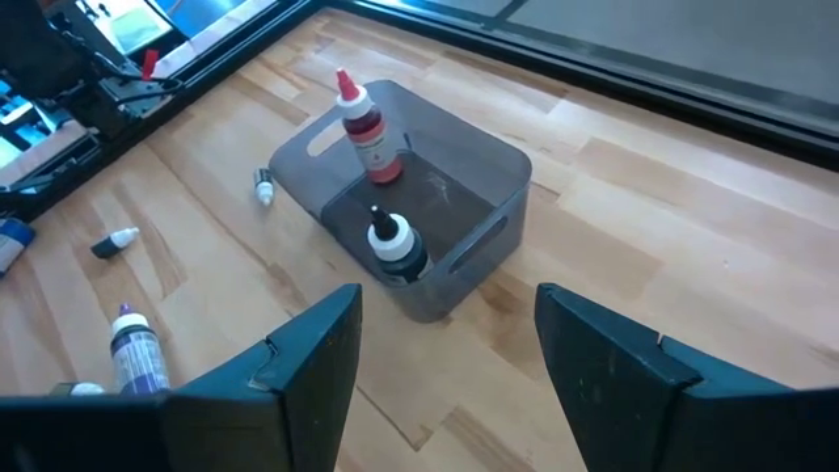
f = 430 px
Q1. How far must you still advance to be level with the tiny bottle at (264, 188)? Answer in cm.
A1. 34.8 centimeters

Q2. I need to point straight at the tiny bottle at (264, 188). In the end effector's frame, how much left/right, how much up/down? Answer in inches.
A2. left by 6.9 inches and down by 2.3 inches

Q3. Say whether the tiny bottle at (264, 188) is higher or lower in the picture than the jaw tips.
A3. higher

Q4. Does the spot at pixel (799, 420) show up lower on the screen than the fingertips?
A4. yes

